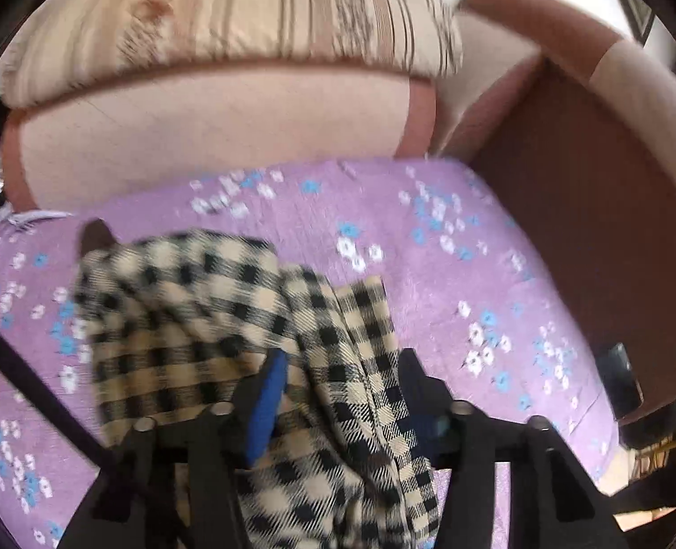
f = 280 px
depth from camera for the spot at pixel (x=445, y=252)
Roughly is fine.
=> The depth is 36cm.
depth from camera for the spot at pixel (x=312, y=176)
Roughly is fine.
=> The depth is 39cm.
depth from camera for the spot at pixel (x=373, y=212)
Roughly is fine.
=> The depth is 37cm.
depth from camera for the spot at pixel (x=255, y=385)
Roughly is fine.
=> The depth is 9cm.
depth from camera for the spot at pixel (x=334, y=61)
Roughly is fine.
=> The depth is 30cm.
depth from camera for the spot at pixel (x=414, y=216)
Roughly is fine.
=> The depth is 39cm.
